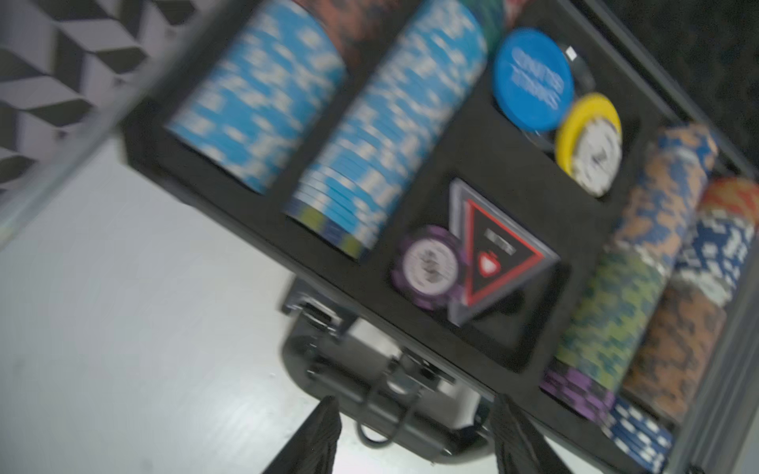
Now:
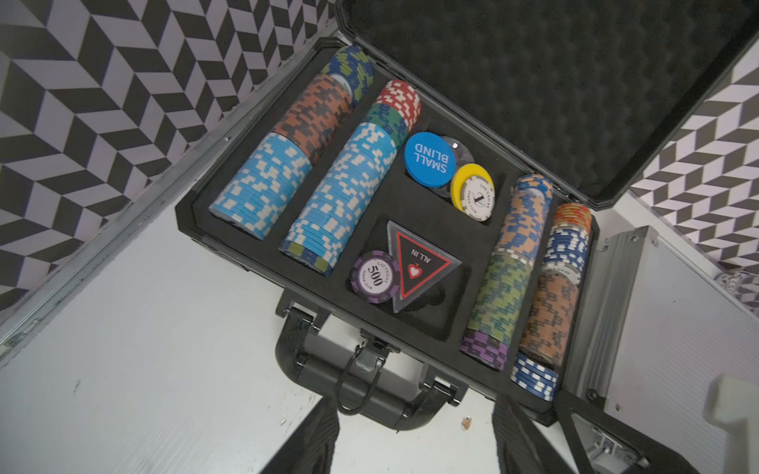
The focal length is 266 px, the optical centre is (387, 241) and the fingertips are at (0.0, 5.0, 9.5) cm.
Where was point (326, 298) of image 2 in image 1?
[356, 297]
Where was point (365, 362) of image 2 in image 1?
[401, 384]
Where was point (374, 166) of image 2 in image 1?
[449, 81]
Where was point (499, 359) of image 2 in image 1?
[602, 414]
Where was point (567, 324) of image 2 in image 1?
[702, 369]
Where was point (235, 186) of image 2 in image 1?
[211, 93]
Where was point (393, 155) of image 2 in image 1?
[481, 65]
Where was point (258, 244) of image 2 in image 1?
[255, 200]
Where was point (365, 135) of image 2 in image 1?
[440, 21]
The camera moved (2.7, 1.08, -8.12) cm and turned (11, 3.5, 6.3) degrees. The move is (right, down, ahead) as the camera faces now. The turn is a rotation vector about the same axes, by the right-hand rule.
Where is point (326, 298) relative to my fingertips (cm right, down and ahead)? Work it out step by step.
In image 1: (356, 297)
Lens distortion: small
Corrected for the turn = (356, 297) rotated by (-11, -3.5, -6.3) degrees = (347, 358)
Disparity in y = 358 − 298 = 60 px
Pixels from centre = 358 − 241 = 117 px
Depth = (focal length × move down − pixels from centre × move ahead) ÷ disparity = (266 × 1.08 − 117 × (-8.12)) ÷ 60 = (287.28 − (-950.04)) ÷ 60 = 1237.32 ÷ 60 = 20.6 cm
Right of the camera ≈ -4.7 cm
Down from the camera ≈ 4.2 cm
Offset = (right, down, depth) − fingertips = (-4.7, 4.2, 20.6) − (0.0, 5.0, 9.5) = (-4.7, -0.8, 11.1) cm
Between the fingers? no
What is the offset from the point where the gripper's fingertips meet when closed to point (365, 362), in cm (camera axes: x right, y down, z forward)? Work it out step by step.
In image 1: (401, 384)
Lens distortion: small
Corrected for the turn = (401, 384) rotated by (-11, -3.5, -6.3) degrees = (406, 456)
Disparity in y = 456 − 362 = 94 px
Pixels from centre = 456 − 241 = 215 px
Depth = (focal length × move down − pixels from centre × move ahead) ÷ disparity = (266 × 1.08 − 215 × (-8.12)) ÷ 94 = (287.28 − (-1745.8)) ÷ 94 = 2033.08 ÷ 94 = 21.6 cm
Right of the camera ≈ -1.9 cm
Down from the camera ≈ 9.3 cm
Offset = (right, down, depth) − fingertips = (-1.9, 9.3, 21.6) − (0.0, 5.0, 9.5) = (-1.9, 4.3, 12.1) cm
Between the fingers? no
